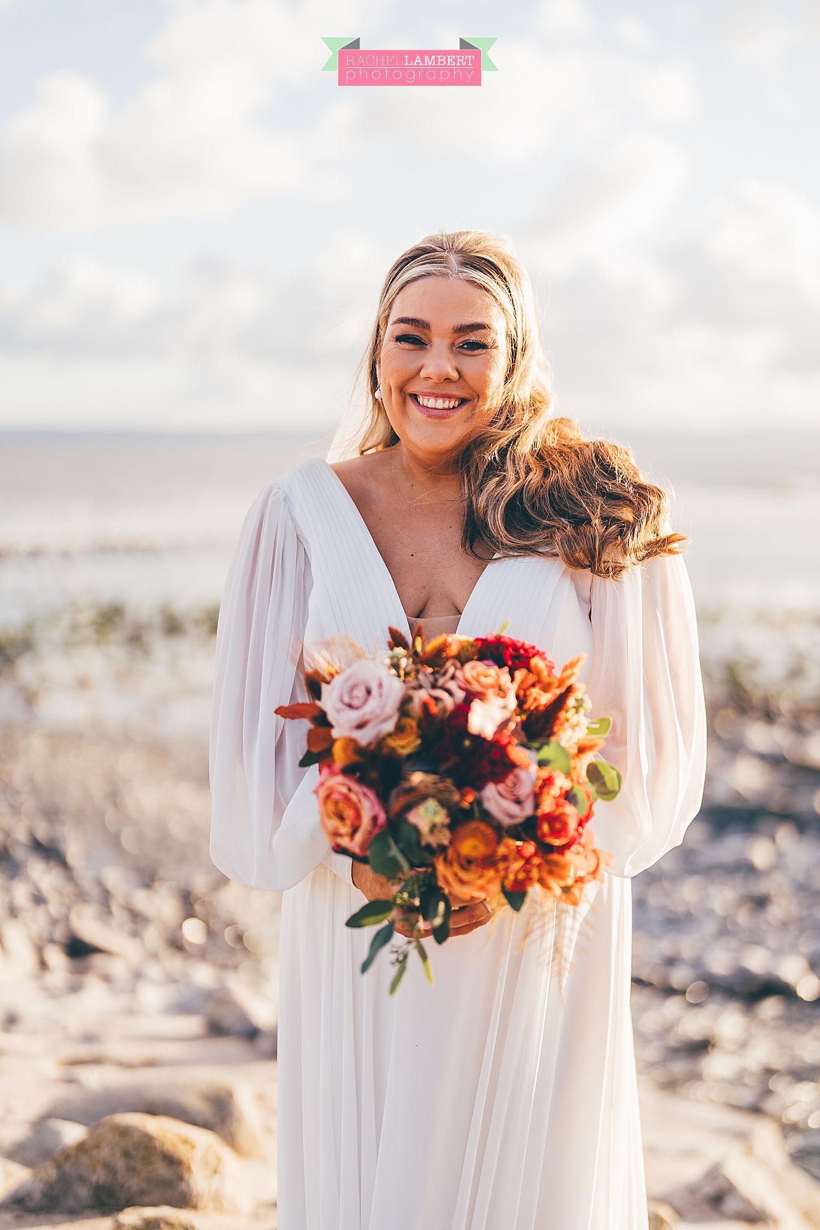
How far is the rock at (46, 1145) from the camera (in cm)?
387.9
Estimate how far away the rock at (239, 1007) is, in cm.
499.2
